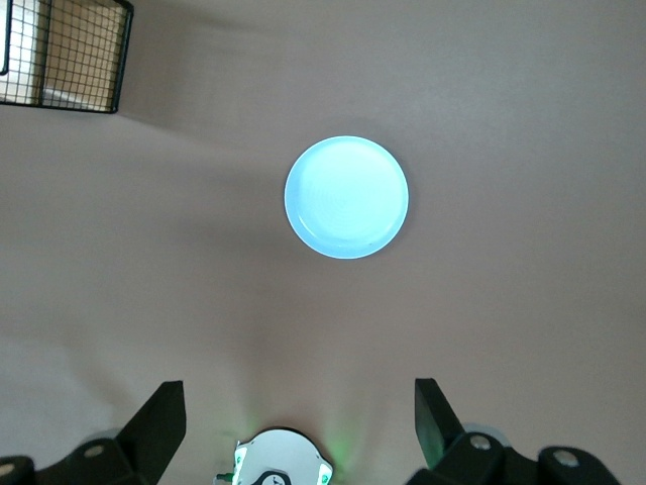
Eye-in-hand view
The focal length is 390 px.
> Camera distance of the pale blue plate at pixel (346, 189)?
59.3 cm
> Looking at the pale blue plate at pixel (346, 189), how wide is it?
18.4 cm
